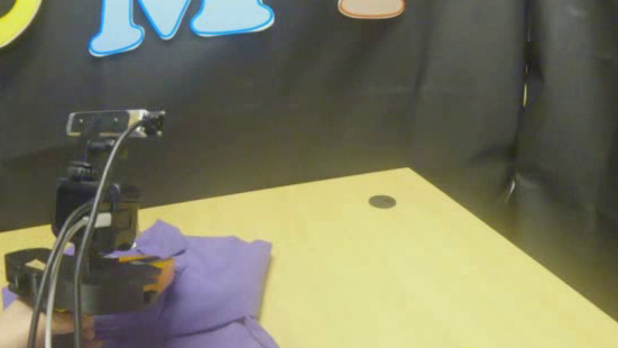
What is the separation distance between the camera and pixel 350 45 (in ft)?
2.194

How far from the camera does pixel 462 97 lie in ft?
2.372

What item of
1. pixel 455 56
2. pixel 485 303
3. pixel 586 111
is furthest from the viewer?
pixel 455 56

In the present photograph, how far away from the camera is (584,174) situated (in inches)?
22.26

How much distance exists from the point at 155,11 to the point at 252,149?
14.27 inches

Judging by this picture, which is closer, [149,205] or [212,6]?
[212,6]

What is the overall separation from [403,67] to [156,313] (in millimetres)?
678

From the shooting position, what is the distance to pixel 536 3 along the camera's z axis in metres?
0.578

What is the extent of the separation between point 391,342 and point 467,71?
2.092 ft

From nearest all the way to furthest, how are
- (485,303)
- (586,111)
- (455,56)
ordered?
(485,303)
(586,111)
(455,56)

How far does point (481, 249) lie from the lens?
48.7cm

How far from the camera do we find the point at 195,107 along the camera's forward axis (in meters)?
0.637

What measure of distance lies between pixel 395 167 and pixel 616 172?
494 mm

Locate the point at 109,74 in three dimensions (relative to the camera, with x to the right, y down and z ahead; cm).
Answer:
(-37.2, -21.1, 56.9)

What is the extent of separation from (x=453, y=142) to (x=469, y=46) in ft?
0.822

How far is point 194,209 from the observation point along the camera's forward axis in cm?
66.3

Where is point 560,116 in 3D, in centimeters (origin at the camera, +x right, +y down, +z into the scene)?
(50.2, -14.8, 59.5)

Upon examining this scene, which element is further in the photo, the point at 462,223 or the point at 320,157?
the point at 320,157

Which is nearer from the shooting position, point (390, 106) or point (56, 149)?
point (56, 149)

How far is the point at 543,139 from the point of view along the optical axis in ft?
2.133

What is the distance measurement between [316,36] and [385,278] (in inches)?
19.78

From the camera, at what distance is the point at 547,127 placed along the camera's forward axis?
0.632 meters

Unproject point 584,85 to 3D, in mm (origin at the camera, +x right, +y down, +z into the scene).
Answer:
(516, -210, 524)
